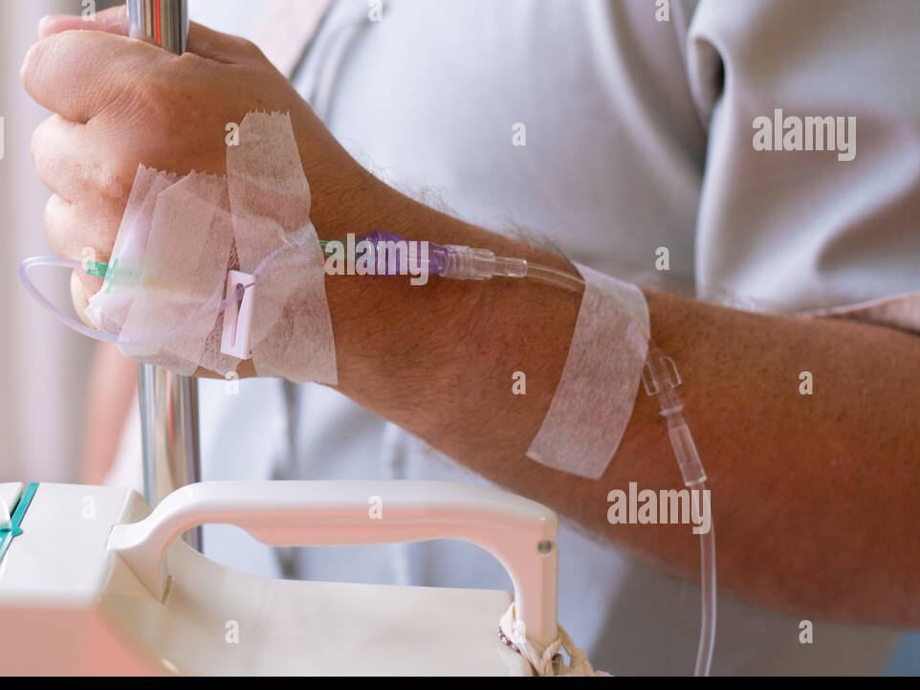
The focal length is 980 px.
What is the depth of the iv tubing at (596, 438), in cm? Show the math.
Opposite edges: (580, 266), (695, 675)
True span ≈ 25.4 cm
Apparent span = √((695 − 580)² + (675 − 266)²) = 425 px
Distance = focal length × true span / apparent span = 980 × 25.4 / 425 = 58.6 cm
